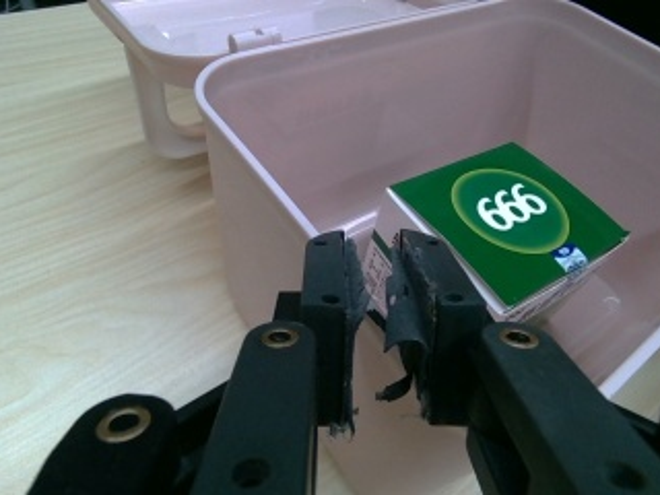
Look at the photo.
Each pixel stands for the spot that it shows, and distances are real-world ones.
| the point at (343,394) ↔ the point at (42,232) distance | 0.253 meters |
| distance camera to the point at (343,394) | 0.080 meters |
| the point at (407,159) z-depth | 0.273 meters |
| the point at (42,232)/the point at (463,258) farther from lens | The point at (42,232) |
| camera depth of the point at (188,440) | 0.065 meters |
| estimated 3D distance, the point at (407,159) to the point at (207,170) | 0.137 meters |
| the point at (597,42) distance to camera | 0.237 meters |
| viewer distance to the point at (207,170) | 0.310 meters |
